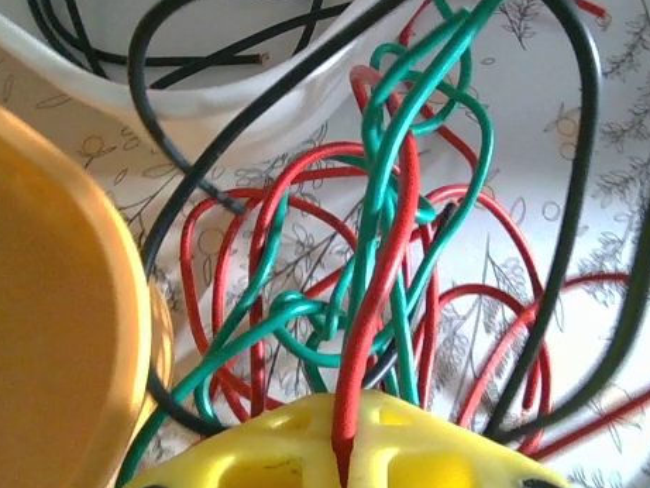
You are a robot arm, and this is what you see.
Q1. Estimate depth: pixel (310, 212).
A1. 17.6 centimeters.

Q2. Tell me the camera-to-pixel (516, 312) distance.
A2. About 16.9 centimeters from the camera.

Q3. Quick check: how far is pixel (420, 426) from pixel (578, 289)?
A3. roughly 11.5 centimeters

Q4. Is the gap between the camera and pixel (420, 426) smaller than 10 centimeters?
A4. yep

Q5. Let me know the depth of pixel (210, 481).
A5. Roughly 6.7 centimeters.

